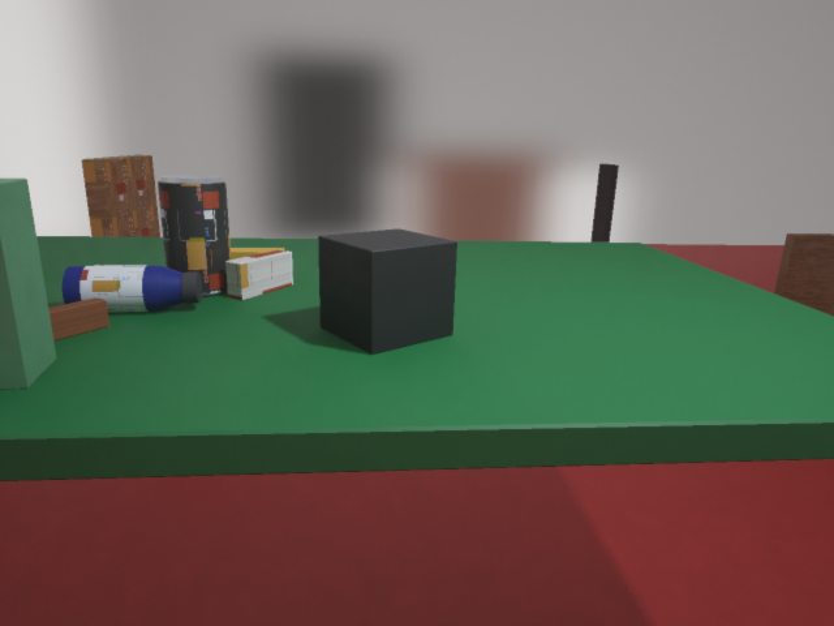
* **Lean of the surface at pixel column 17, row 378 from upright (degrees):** 0 deg
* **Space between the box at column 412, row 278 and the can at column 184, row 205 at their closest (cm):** 16 cm
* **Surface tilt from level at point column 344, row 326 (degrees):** 90 deg
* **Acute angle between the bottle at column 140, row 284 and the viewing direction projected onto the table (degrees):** 80 deg
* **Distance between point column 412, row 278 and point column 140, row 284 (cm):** 26 cm
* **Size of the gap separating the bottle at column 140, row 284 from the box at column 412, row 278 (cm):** 13 cm
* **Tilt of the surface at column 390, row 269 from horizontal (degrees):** 90 deg
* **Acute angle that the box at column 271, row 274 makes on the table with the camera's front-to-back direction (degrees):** 28 deg
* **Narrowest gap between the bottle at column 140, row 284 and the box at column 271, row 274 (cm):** 3 cm
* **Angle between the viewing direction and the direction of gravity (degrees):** 73 deg
